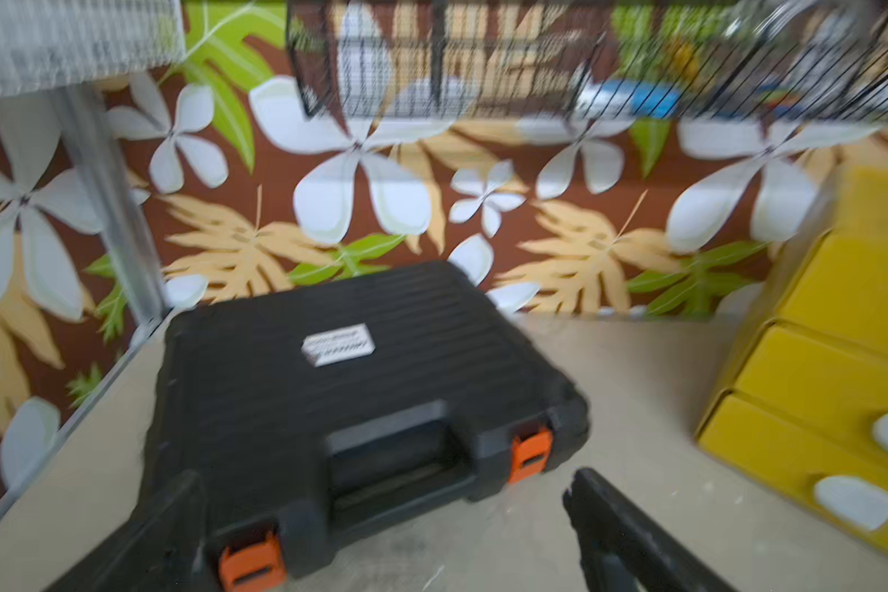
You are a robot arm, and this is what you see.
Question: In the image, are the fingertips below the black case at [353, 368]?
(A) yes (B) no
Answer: (A)

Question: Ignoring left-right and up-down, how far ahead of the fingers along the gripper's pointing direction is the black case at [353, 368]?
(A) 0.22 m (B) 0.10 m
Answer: (A)

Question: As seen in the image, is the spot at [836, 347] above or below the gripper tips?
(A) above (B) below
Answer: (A)

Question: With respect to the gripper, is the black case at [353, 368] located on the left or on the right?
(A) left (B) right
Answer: (A)

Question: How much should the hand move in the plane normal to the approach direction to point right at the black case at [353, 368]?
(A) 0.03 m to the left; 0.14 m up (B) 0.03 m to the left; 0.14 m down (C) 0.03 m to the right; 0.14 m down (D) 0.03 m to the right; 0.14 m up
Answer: (B)

